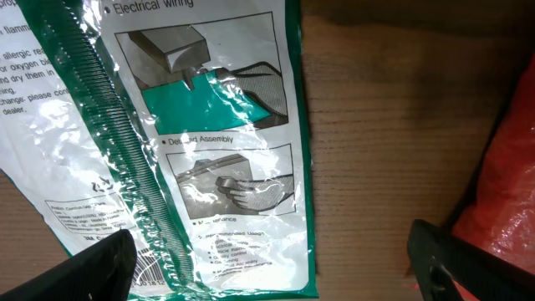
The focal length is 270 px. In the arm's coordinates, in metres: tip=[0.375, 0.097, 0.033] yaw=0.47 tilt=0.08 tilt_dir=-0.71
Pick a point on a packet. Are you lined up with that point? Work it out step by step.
Packet: pixel (155, 130)
Spot straight below the gripper: (263, 195)
Gap right in the image ≈ -0.041 m
Gap up in the image ≈ 0.033 m
Image right, in the arm's axes = (cos(yaw), sin(yaw)) = (cos(0.47), sin(0.47)) = (0.892, 0.453)
Image up, in the arm's axes = (-sin(yaw), cos(yaw)) = (-0.453, 0.892)
Move = gap right × image right + gap up × image up = -0.041 × (0.892, 0.453) + 0.033 × (-0.453, 0.892) = (-0.052, 0.011) m
Goal = tip + move = (0.375, 0.097) + (-0.052, 0.011) = (0.323, 0.108) m
Length of the move = √((-0.052)² + 0.011²) = 0.053 m
Lined up (within 0.02 m)? 0.053 ≥ 0.02, so no
